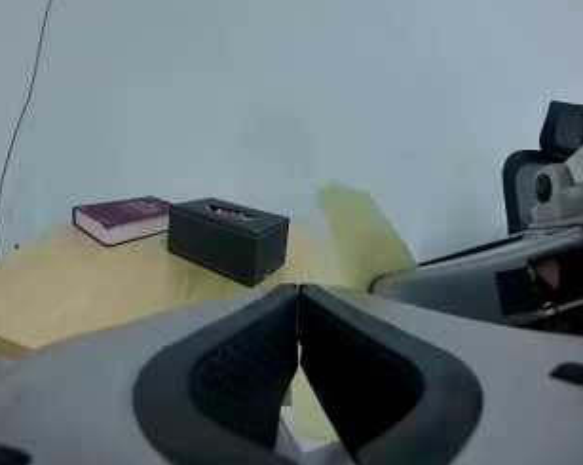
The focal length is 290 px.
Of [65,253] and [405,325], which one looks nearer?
[405,325]

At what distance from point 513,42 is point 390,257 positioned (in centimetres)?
132.2

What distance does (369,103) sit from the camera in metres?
0.84

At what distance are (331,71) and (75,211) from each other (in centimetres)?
81.4

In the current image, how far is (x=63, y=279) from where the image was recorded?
395 mm

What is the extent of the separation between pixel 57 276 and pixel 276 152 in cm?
65.8

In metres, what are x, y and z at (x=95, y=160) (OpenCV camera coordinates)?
(-0.638, -0.200, 0.809)

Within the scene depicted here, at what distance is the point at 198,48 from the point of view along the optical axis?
734 millimetres

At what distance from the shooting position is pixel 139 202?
673 mm

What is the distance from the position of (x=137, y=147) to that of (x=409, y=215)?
3.101ft

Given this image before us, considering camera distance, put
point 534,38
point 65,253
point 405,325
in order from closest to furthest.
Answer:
point 405,325 → point 65,253 → point 534,38

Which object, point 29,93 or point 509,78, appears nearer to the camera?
point 29,93

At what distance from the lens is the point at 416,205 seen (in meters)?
0.98

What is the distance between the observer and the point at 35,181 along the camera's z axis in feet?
2.62

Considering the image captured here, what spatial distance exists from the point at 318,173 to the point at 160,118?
0.53 metres

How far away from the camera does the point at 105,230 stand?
0.51 m

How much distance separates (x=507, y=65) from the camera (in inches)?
33.29

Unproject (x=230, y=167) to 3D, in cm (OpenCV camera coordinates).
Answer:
(-19.0, -19.5, 86.6)

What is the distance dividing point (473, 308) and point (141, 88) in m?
0.97

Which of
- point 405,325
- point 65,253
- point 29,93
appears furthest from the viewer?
point 29,93

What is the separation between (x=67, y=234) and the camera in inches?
21.14

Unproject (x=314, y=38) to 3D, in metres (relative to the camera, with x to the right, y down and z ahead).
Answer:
(0.073, -0.602, 0.759)
